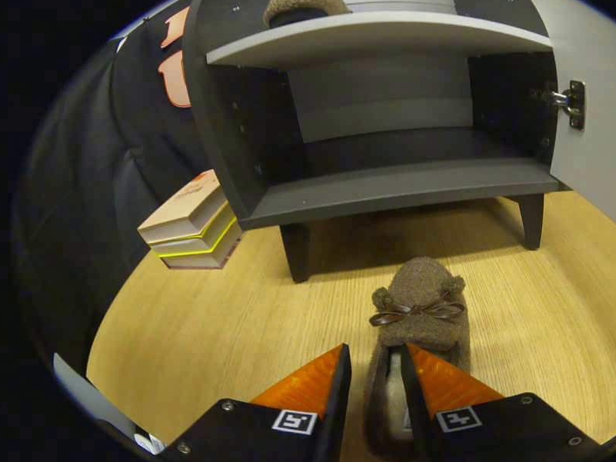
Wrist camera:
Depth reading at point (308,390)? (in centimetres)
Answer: 8.9 cm
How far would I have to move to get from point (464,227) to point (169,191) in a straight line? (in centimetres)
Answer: 87.6 cm
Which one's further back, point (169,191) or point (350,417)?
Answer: point (169,191)
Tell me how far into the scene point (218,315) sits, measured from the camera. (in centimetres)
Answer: 29.6 cm
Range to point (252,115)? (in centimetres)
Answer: 25.9 cm
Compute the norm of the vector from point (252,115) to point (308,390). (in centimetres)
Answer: 29.3 cm
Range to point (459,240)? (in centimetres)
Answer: 27.8 cm
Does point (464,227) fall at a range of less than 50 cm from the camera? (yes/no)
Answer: yes
